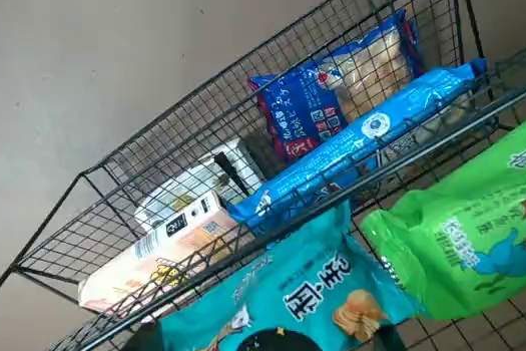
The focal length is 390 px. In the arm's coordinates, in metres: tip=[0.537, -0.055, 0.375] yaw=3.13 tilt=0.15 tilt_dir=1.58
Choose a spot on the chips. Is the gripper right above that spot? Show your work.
Chips: pixel (270, 316)
Where the gripper would land: (270, 328)
Gap right in the picture ≈ 0.001 m
Gap up in the picture ≈ 0.016 m
Picture right, in the arm's axes = (cos(yaw), sin(yaw)) = (cos(3.13), sin(3.13)) = (-1.000, 0.012)
Picture up, in the arm's axes = (-sin(yaw), cos(yaw)) = (-0.012, -1.000)
Move = gap right × picture right + gap up × picture up = 0.001 × (-1.000, 0.012) + 0.016 × (-0.012, -1.000) = (-0.001, -0.016) m
Target = tip + move = (0.537, -0.055) + (-0.001, -0.016) = (0.536, -0.071) m
Length of the move = √((-0.001)² + (-0.016)²) = 0.016 m
Lined up (within 0.02 m)? 0.016 < 0.02, so yes
